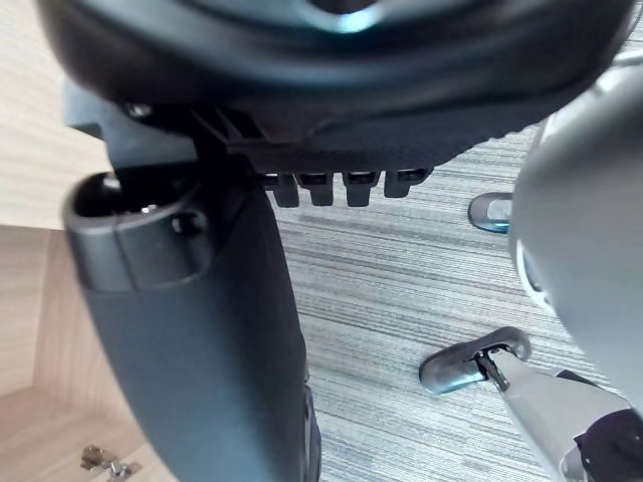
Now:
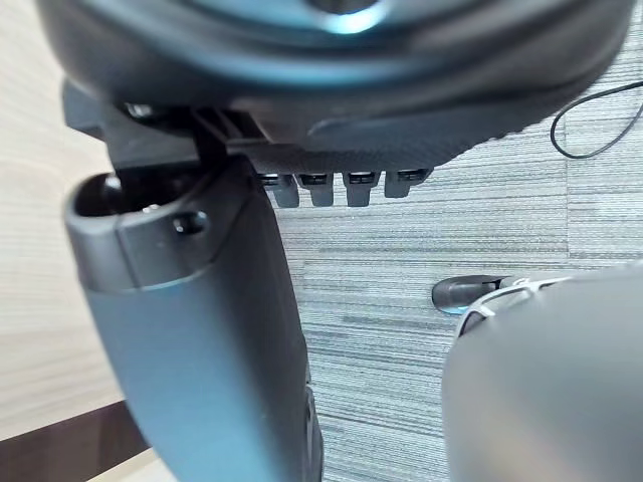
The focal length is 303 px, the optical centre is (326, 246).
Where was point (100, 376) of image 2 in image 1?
[28, 191]
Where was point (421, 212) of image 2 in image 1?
hidden
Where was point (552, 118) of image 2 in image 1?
hidden
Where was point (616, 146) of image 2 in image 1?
hidden
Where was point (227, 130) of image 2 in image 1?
on the gripper
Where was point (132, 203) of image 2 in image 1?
on the gripper
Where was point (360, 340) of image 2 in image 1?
[313, 239]
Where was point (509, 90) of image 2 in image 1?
on the gripper
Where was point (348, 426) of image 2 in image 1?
hidden
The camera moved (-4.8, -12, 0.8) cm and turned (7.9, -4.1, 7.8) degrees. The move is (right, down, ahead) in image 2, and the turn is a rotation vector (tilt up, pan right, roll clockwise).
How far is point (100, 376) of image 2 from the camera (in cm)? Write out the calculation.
In image 1: (28, 191)
Lens distortion: small
Corrected for the turn = (28, 191) rotated by (-7.9, 4.1, -7.8) degrees = (68, 272)
Disparity in y = 272 - 376 = -104 px
Pixels from centre = 272 - 246 = 26 px
Depth = (focal length × move down - pixels from centre × move ahead) / disparity = (303 × (-12) - 26 × 0.8) / (-104) = (-3636 - 20.8) / (-104) = -3656.8 / (-104) = 35.2 cm
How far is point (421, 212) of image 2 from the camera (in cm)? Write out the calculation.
In image 1: hidden, so can't triangulate
Depth by eye ≈ 61.7 cm
